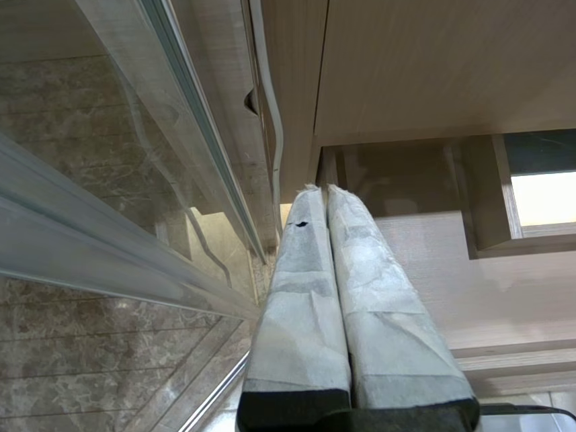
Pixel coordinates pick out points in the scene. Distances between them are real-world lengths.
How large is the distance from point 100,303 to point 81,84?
52.7cm

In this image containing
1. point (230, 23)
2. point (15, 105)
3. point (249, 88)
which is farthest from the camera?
point (15, 105)

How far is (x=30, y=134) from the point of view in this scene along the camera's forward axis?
101.8cm

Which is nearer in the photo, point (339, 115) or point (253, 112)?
point (253, 112)

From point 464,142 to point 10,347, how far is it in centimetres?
96.9

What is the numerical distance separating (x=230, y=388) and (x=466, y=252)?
0.53m

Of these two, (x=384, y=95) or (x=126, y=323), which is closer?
(x=384, y=95)

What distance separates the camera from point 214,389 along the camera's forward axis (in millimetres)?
873

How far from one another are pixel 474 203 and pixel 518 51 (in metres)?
0.37

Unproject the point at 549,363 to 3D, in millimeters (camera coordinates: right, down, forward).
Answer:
(331, 187, 552)

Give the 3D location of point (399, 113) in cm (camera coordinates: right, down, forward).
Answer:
(12.4, -11.6, 49.3)

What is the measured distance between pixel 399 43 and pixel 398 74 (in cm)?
5.0

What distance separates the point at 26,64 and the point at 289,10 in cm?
101.3

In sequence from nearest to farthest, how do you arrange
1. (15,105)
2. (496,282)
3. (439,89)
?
(439,89), (496,282), (15,105)

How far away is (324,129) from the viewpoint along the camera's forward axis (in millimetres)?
519

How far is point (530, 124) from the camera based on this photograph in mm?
560

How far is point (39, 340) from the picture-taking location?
2.942 feet

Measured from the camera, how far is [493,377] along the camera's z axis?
1.726 feet

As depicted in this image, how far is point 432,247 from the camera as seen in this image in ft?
2.42

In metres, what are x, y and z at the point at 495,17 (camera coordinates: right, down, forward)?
(0.157, -0.151, 0.333)

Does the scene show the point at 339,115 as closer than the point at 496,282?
Yes

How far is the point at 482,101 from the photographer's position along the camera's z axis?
480 mm

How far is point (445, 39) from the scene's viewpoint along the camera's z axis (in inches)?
14.15
